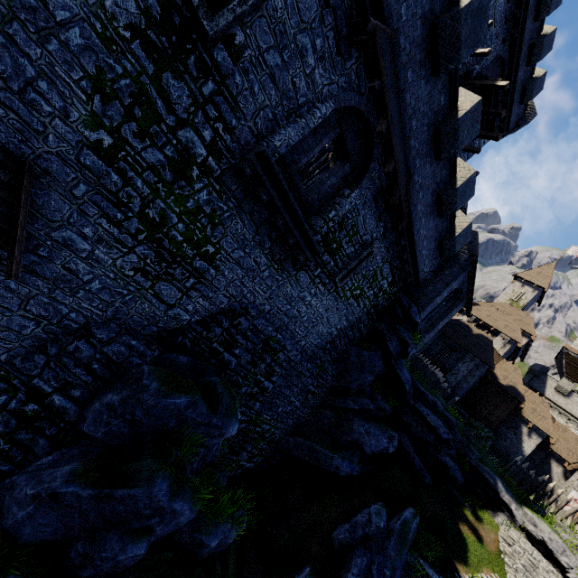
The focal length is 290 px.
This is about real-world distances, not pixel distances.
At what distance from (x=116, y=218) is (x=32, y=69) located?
2785 mm

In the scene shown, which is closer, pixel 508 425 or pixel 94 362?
pixel 94 362

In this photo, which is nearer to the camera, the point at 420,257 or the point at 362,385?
the point at 420,257

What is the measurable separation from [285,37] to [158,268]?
21.1 feet

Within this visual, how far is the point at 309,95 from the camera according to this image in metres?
7.65

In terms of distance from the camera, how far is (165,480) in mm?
7070

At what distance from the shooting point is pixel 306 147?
884cm

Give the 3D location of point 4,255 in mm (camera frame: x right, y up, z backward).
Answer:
(-5889, 702, -5992)

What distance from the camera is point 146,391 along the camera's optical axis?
24.1 ft

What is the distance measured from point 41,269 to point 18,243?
4.21 feet

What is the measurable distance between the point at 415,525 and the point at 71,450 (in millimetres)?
15454

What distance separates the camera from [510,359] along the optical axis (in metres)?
34.3

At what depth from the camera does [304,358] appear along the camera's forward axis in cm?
1423

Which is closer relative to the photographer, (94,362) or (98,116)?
(98,116)

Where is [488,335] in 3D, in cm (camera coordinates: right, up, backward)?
(1925, -450, -2794)

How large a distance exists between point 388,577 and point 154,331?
536 inches

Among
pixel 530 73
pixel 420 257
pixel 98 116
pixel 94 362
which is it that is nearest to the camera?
pixel 98 116

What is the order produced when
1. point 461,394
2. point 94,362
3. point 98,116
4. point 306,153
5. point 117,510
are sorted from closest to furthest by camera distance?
1. point 98,116
2. point 117,510
3. point 94,362
4. point 306,153
5. point 461,394

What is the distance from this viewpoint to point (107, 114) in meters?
5.70

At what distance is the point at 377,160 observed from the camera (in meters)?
10.0

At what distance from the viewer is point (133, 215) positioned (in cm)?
689

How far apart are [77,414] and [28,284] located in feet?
11.8

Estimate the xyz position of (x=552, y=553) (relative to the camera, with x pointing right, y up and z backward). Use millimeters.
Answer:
(15301, -15353, -16797)
